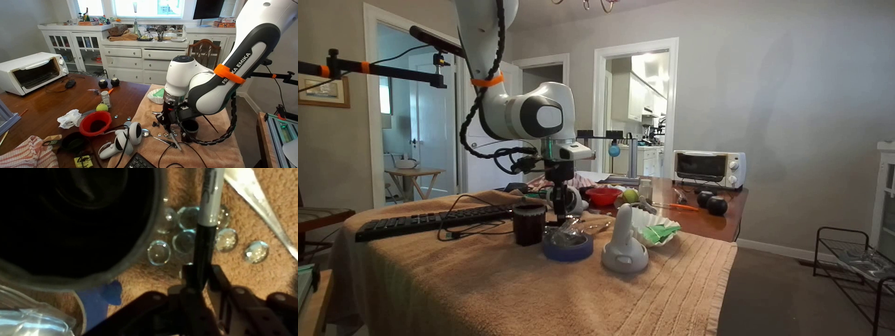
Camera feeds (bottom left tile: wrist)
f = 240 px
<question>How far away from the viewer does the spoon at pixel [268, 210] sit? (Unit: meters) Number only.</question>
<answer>0.163</answer>
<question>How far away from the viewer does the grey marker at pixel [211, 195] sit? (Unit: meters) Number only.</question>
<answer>0.135</answer>
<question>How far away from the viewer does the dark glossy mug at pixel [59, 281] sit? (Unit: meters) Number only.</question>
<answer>0.090</answer>
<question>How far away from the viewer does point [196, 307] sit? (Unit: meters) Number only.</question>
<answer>0.106</answer>
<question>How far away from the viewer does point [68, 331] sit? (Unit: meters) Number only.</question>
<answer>0.158</answer>
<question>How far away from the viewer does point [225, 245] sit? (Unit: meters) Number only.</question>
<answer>0.173</answer>
